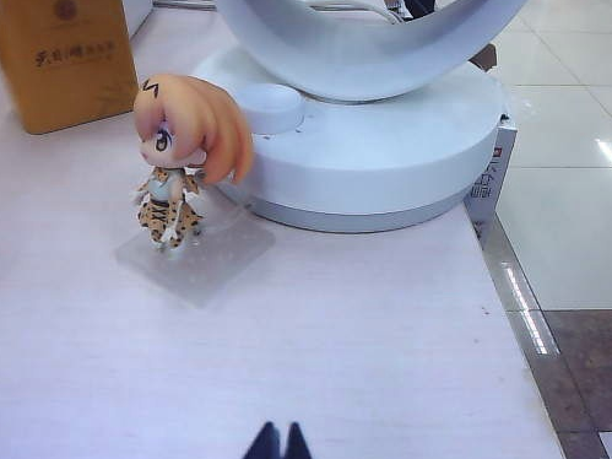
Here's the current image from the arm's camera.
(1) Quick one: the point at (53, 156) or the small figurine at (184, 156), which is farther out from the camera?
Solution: The point at (53, 156) is deeper.
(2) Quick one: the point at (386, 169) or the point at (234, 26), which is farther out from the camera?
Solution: The point at (234, 26) is deeper.
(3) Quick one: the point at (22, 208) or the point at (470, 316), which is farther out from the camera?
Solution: The point at (22, 208) is deeper.
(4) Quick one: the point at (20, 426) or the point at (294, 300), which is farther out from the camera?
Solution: The point at (294, 300) is deeper.
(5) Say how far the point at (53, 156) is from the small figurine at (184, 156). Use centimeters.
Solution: approx 17.3 cm
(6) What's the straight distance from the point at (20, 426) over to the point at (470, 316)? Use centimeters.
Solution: The distance is about 20.1 cm.
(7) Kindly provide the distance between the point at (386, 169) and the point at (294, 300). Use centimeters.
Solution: 8.4 cm or so.
